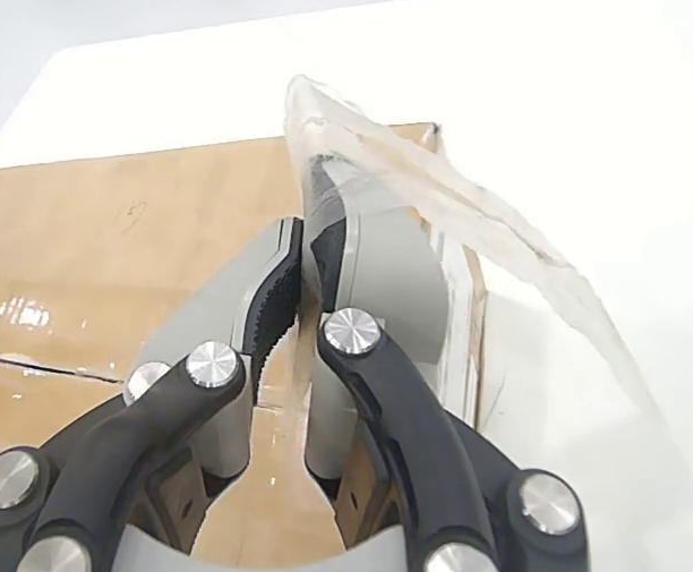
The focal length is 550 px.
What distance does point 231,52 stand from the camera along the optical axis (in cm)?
55.1

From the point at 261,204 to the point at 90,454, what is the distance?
16.8cm

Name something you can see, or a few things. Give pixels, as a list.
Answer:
- clear tape strip [513, 254]

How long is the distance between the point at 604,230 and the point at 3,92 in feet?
7.293

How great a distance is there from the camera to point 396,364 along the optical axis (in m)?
0.085

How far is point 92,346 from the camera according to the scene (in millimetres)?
236

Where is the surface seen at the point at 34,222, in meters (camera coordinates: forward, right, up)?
(0.287, -0.177, 0.029)

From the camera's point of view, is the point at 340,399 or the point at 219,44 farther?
the point at 219,44

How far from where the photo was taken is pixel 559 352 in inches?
13.38

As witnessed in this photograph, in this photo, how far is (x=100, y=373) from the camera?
229 mm

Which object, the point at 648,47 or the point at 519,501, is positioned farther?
the point at 648,47

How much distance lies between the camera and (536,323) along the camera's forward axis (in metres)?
0.350

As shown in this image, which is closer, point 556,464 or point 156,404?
point 156,404

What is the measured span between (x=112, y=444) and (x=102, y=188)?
237 millimetres

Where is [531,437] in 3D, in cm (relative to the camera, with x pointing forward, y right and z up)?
(32.6, 9.7, -8.1)

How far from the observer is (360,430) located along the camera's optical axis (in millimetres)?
85

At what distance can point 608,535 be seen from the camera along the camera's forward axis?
0.301 metres

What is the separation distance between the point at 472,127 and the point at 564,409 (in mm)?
202
